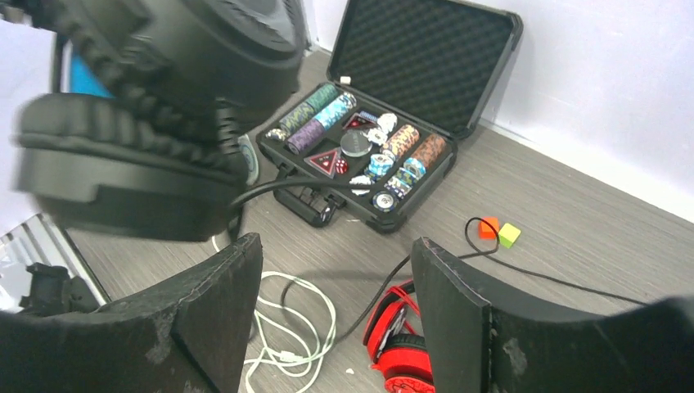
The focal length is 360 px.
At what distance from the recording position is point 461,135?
2.041 ft

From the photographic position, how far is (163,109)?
13.2cm

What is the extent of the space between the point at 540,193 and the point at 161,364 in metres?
0.657

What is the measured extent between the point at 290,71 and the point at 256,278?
86 millimetres

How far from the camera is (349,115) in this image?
0.698 meters

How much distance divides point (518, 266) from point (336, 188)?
12.19 inches

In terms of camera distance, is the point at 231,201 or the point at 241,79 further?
the point at 231,201

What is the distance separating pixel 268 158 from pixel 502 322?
678 millimetres

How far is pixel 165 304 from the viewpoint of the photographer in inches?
2.99

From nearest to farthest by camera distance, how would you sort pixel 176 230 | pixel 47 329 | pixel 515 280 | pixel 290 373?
1. pixel 47 329
2. pixel 176 230
3. pixel 290 373
4. pixel 515 280

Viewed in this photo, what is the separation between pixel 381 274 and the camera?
558 millimetres

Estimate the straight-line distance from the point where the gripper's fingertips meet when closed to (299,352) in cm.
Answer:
41.2

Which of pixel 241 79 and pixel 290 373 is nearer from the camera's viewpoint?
pixel 241 79

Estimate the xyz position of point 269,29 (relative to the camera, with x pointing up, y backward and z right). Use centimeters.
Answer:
(6.6, -13.5, -2.8)

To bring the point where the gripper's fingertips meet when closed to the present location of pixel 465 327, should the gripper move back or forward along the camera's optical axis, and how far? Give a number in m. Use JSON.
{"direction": "back", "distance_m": 0.064}

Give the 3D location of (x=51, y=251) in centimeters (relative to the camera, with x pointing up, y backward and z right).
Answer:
(-9.6, -66.0, -54.8)

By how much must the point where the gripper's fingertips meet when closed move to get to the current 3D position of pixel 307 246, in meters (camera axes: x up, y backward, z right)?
(-0.060, -0.453, -0.057)

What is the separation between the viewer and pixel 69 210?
0.446 ft

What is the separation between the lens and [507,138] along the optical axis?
683 millimetres

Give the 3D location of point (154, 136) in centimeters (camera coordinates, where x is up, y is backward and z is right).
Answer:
(2.5, -13.9, -7.4)

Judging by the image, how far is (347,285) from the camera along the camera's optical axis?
0.556m

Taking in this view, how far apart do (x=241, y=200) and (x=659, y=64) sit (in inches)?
23.27

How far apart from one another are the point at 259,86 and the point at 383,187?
1.514 ft

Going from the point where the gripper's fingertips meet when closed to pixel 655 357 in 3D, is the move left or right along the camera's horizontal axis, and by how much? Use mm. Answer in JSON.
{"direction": "right", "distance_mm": 37}

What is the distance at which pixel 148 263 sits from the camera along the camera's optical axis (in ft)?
2.043

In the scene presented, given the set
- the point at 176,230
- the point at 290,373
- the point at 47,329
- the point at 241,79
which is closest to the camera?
the point at 47,329

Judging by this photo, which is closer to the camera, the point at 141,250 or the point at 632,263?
the point at 632,263
